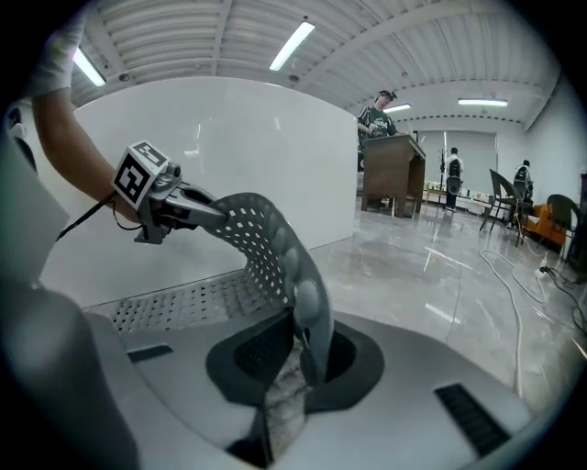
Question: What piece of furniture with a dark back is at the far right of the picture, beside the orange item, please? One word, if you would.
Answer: Chair

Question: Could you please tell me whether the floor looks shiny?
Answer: Yes, the floor looks shiny and reflects the light.

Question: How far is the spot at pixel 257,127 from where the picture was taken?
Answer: 31.7 cm

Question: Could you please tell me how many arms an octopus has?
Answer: An octopus has eight arms.

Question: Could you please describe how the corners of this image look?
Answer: Dark and vignetted

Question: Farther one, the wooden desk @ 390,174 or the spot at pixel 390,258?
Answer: the wooden desk @ 390,174

